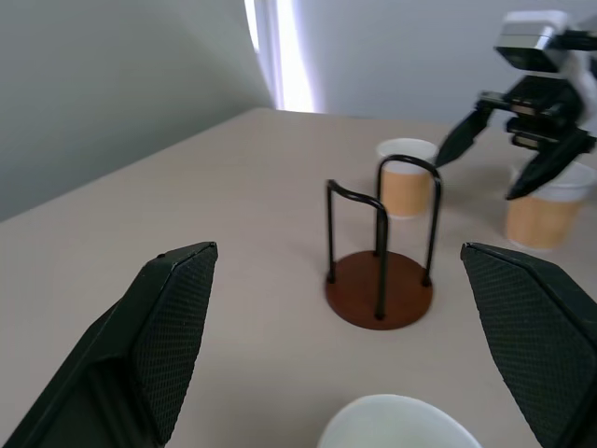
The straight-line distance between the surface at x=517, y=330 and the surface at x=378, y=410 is 0.128 m.
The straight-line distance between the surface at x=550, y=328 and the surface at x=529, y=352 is 0.009 m.
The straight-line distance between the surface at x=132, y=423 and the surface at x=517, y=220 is 0.418 m.
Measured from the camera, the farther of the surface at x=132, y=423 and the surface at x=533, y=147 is the surface at x=533, y=147.
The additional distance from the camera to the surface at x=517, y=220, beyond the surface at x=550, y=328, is 0.320 m.
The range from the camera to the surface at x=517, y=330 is 0.078 m.
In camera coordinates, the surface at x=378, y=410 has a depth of 0.184 m.
